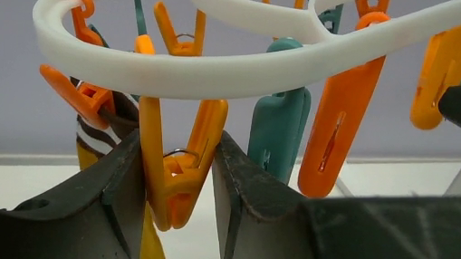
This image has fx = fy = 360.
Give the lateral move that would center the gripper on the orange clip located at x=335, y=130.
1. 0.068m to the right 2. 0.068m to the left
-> 1. 0.068m to the right
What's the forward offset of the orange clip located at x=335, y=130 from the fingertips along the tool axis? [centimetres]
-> 0.6cm
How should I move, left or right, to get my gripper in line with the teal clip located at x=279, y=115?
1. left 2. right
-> 2. right
